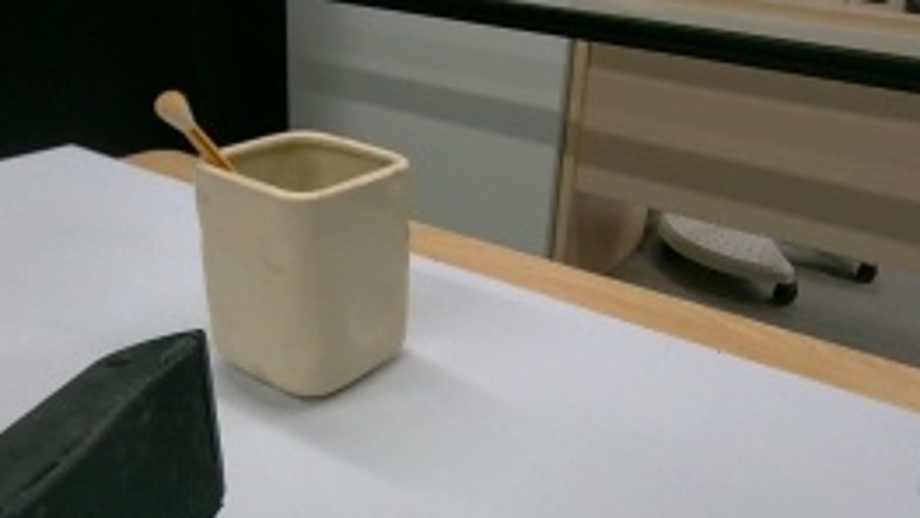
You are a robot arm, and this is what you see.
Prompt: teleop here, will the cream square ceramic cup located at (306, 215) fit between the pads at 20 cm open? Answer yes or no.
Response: yes

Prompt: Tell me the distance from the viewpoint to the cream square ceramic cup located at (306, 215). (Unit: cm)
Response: I'd say 31.6 cm.

